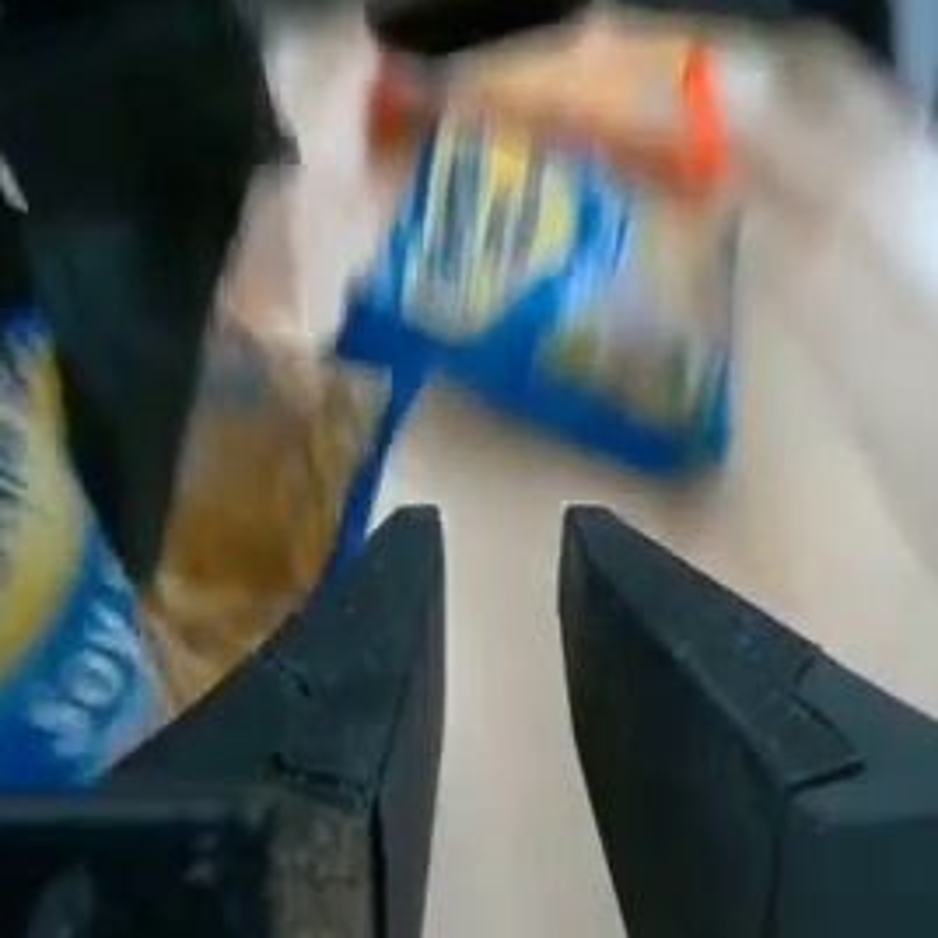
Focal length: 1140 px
Question: Quick check: the packet at [544, 292] wider than 11 in? Write 1 for yes and 0 for no.
Answer: 0

Question: How far into the scene is the packet at [544, 292], counting from the camera, in inches?
Answer: 12.9 in

